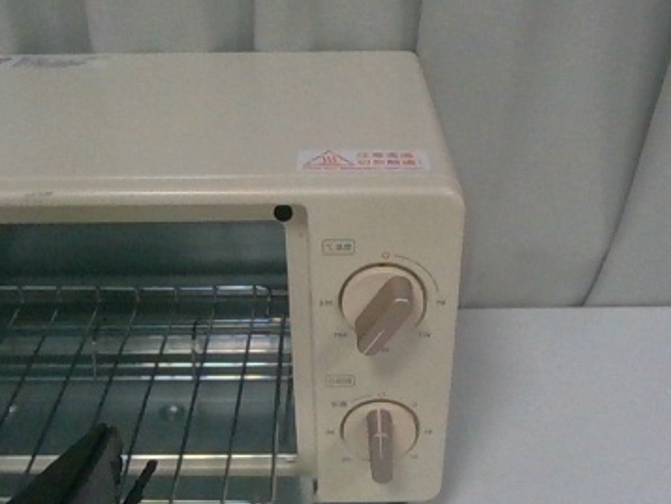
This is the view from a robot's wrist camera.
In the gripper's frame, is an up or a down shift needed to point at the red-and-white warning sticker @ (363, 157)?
down
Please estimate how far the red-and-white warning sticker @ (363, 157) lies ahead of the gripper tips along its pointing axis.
22.1 centimetres
